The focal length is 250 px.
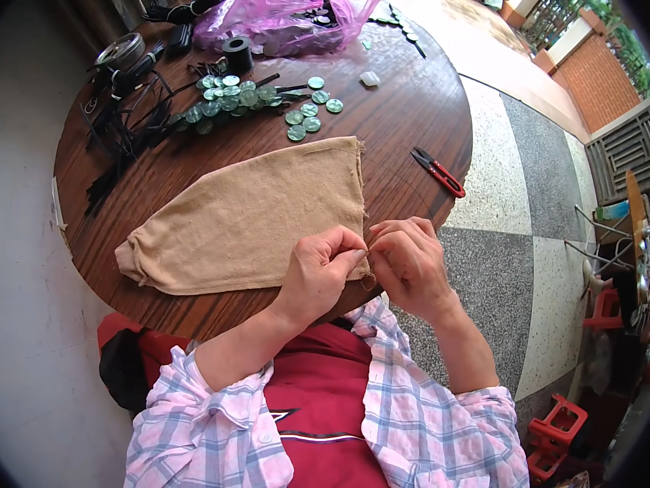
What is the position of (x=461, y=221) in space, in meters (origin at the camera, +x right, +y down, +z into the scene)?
(0.667, -0.105, 1.092)

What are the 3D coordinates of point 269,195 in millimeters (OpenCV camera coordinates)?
(-70, -61, 305)

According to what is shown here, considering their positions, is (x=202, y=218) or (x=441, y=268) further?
(x=202, y=218)

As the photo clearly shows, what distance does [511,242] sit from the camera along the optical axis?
3.649ft

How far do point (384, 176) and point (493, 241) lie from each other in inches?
44.35

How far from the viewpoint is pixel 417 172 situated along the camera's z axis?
1.091ft

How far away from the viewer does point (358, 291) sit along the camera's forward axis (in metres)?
0.31

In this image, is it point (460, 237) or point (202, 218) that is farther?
point (460, 237)

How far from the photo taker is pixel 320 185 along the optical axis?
313mm

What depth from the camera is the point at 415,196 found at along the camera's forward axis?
0.33 metres

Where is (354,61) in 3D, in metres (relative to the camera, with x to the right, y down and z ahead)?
(0.056, -0.319, 0.350)

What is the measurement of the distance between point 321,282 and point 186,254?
18.7cm

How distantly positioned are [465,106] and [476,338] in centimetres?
39.8

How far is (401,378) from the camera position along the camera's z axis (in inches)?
10.08

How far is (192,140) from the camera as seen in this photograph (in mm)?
304

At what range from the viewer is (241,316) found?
0.29 m

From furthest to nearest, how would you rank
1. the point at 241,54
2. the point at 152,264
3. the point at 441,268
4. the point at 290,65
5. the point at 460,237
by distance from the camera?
1. the point at 460,237
2. the point at 290,65
3. the point at 241,54
4. the point at 152,264
5. the point at 441,268

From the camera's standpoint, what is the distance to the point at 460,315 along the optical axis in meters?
0.25

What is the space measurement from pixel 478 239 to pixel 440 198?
0.97 metres

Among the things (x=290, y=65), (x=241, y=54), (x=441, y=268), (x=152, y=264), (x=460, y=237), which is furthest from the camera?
(x=460, y=237)

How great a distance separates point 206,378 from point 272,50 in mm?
497

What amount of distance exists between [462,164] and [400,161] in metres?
0.12

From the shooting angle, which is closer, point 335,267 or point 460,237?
point 335,267
